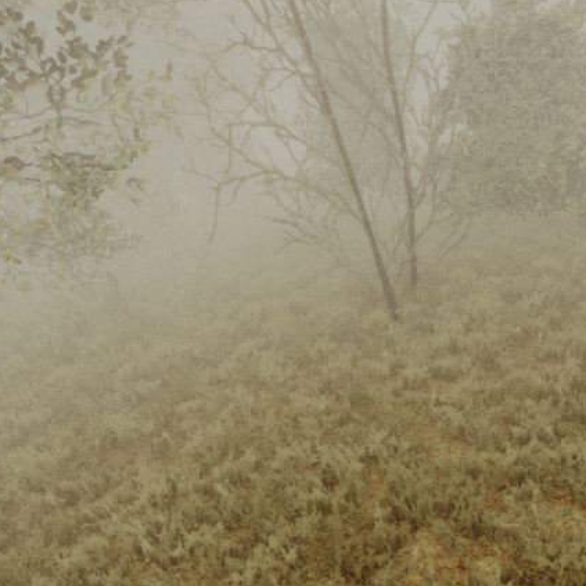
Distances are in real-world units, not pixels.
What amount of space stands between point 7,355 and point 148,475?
6.99m

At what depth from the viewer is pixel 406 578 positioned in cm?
373

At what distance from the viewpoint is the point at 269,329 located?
349 inches

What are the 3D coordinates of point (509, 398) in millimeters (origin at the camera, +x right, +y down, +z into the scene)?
(2904, 1426, 5715)

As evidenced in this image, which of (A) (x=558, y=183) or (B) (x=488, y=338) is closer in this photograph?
(B) (x=488, y=338)

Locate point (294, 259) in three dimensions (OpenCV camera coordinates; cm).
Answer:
(6, -89, 1261)

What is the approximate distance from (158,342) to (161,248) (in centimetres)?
837

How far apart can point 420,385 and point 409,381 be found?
0.26 metres

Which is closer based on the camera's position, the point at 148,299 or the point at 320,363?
the point at 320,363

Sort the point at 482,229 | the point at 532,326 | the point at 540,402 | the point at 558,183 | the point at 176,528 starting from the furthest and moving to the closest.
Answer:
the point at 482,229 > the point at 558,183 > the point at 532,326 > the point at 540,402 > the point at 176,528

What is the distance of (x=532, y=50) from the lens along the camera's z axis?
8762mm

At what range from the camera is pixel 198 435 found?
537 centimetres

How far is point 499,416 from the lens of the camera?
522 cm

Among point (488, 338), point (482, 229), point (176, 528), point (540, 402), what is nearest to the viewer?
point (176, 528)

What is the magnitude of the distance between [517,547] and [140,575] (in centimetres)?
365

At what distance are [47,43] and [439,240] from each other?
14.3 meters

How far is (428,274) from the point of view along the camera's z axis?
9350 mm

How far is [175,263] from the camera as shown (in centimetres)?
1412

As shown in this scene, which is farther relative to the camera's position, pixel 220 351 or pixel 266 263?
pixel 266 263

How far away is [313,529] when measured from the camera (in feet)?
13.5

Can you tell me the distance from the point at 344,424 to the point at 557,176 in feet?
26.9

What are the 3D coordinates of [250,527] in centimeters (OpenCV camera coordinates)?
(-42, 231, 422)

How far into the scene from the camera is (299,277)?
10952 millimetres
